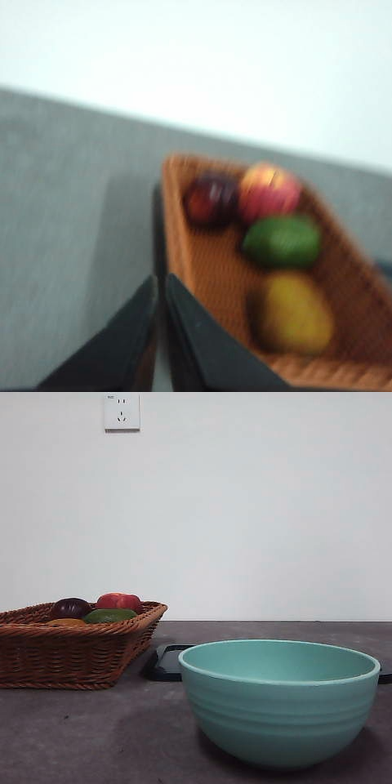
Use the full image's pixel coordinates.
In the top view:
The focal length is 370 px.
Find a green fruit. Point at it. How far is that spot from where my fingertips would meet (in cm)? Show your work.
Where the fingertips would meet: at (165, 285), depth ~ 12.3 cm
Green fruit: at (280, 240), depth ~ 36.2 cm
Forward = object depth - fingertip depth = 36.2 - 12.3 = 23.9 cm
Right of the fingertips ~ 11.4 cm
Down from the fingertips ~ 1.3 cm
Straight-line distance = sqrt(forward**2 + right**2 + down**2) = sqrt(23.9**2 + 11.4**2 + 1.3**2) = 26.5 cm
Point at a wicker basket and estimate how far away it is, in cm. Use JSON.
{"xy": [209, 273], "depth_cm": 36.3}
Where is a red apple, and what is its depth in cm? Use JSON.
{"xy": [270, 192], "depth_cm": 40.4}
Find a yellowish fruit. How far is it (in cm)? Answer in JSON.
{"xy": [294, 314], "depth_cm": 27.7}
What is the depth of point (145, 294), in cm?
10.6
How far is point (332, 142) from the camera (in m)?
0.779
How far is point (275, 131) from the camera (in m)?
0.762
